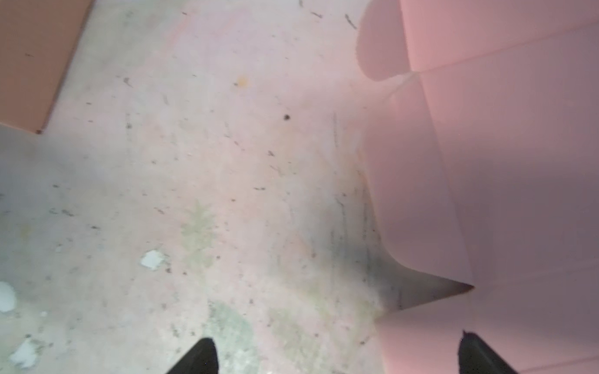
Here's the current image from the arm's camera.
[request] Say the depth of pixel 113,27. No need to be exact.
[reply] 8 inches
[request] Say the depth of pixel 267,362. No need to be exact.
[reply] 6 inches
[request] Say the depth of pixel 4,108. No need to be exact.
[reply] 7 inches
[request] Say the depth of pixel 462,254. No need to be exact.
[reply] 5 inches
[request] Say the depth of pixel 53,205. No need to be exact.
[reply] 8 inches
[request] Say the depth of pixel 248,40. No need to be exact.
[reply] 7 inches
